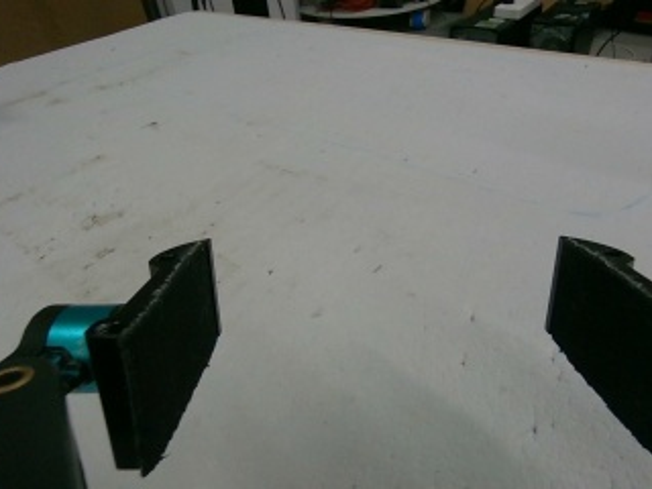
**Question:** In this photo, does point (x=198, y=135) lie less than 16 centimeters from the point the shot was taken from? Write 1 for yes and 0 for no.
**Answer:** 0

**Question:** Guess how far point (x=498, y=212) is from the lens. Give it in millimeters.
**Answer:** ~197 millimeters

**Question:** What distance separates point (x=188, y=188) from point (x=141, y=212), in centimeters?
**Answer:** ~3 centimeters

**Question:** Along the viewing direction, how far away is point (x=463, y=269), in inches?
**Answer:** ~7 inches

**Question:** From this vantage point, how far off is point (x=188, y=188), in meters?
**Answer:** ~0.24 meters

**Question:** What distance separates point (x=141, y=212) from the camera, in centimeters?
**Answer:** ~23 centimeters

